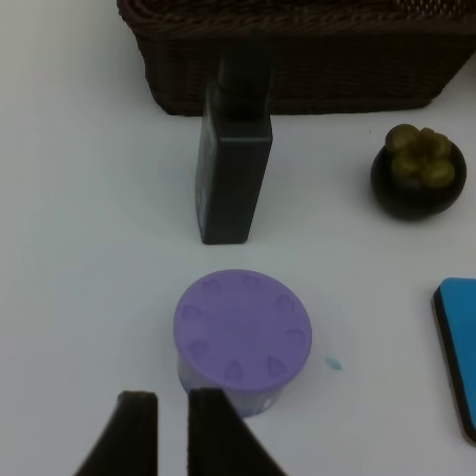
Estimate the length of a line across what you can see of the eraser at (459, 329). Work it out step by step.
Physical size ≈ 9.0 cm
Edges: (459, 277), (459, 414)
Apparent size = 414 - 277 = 137 px
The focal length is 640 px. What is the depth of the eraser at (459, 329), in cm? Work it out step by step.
Distance = focal length * physical size / apparent size = 640 * 9.0 / 137 = 42.0 cm
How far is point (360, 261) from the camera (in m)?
0.446
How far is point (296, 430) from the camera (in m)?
0.372
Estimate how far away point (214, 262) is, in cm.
44.1
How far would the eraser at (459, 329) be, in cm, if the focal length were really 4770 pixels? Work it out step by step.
Distance = focal length * physical size / apparent size = 4770 * 9.0 / 137 = 313.4 cm
